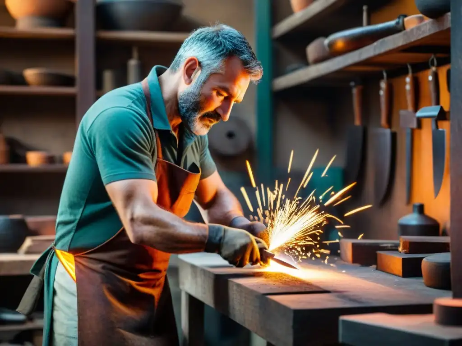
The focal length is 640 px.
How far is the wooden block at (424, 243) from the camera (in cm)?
237.5
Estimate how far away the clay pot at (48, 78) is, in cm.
396.7
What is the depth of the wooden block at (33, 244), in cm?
358.2
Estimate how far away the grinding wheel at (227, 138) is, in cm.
409.4
